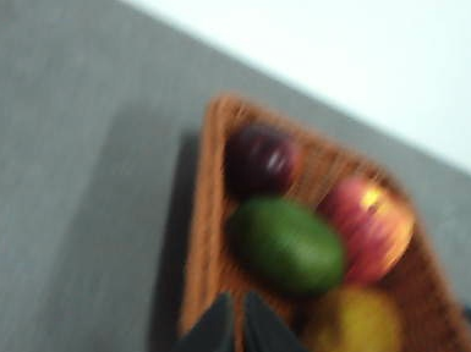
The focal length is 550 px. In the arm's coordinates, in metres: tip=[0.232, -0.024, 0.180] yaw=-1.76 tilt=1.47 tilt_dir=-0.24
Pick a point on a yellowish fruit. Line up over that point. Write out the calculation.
Yellowish fruit: pixel (355, 341)
Where the gripper would land: below the image
Error right in the image ≈ 0.114 m
Error up in the image ≈ 0.129 m
Image right, in the arm's axes = (cos(yaw), sin(yaw)) = (cos(-1.76), sin(-1.76)) = (-0.188, -0.982)
Image up, in the arm's axes = (-sin(yaw), cos(yaw)) = (0.982, -0.188)
Move = error right · image right + error up · image up = 0.114 · (-0.188, -0.982) + 0.129 · (0.982, -0.188) = (0.105, -0.136) m
Target = tip + move = (0.232, -0.024) + (0.105, -0.136) = (0.337, -0.160) m
Length of the move = √(0.105² + (-0.136)²) = 0.172 m
Lined up to begin with (within 0.02 m)? 0.172 ≥ 0.02, so no
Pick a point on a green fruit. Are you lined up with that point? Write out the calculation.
Green fruit: pixel (286, 246)
Where the gripper would land: below the image
Error right in the image ≈ 0.077 m
Error up in the image ≈ 0.193 m
Image right, in the arm's axes = (cos(yaw), sin(yaw)) = (cos(-1.76), sin(-1.76)) = (-0.188, -0.982)
Image up, in the arm's axes = (-sin(yaw), cos(yaw)) = (0.982, -0.188)
Move = error right · image right + error up · image up = 0.077 · (-0.188, -0.982) + 0.193 · (0.982, -0.188) = (0.175, -0.112) m
Target = tip + move = (0.232, -0.024) + (0.175, -0.112) = (0.407, -0.136) m
Length of the move = √(0.175² + (-0.112)²) = 0.208 m
Lined up (within 0.02 m)? 0.208 ≥ 0.02, so no
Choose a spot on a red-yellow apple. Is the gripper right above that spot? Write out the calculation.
Red-yellow apple: pixel (367, 227)
Where the gripper would land: below the image
Error right in the image ≈ 0.134 m
Error up in the image ≈ 0.229 m
Image right, in the arm's axes = (cos(yaw), sin(yaw)) = (cos(-1.76), sin(-1.76)) = (-0.188, -0.982)
Image up, in the arm's axes = (-sin(yaw), cos(yaw)) = (0.982, -0.188)
Move = error right · image right + error up · image up = 0.134 · (-0.188, -0.982) + 0.229 · (0.982, -0.188) = (0.200, -0.175) m
Target = tip + move = (0.232, -0.024) + (0.200, -0.175) = (0.432, -0.199) m
Length of the move = √(0.200² + (-0.175)²) = 0.266 m
Lined up (within 0.02 m)? 0.266 ≥ 0.02, so no
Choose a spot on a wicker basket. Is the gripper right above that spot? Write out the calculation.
Wicker basket: pixel (206, 248)
Where the gripper would land: below the image
Error right in the image ≈ 0.021 m
Error up in the image ≈ 0.145 m
Image right, in the arm's axes = (cos(yaw), sin(yaw)) = (cos(-1.76), sin(-1.76)) = (-0.188, -0.982)
Image up, in the arm's axes = (-sin(yaw), cos(yaw)) = (0.982, -0.188)
Move = error right · image right + error up · image up = 0.021 · (-0.188, -0.982) + 0.145 · (0.982, -0.188) = (0.138, -0.048) m
Target = tip + move = (0.232, -0.024) + (0.138, -0.048) = (0.370, -0.072) m
Length of the move = √(0.138² + (-0.048)²) = 0.146 m
Lined up (within 0.02 m)? 0.146 ≥ 0.02, so no
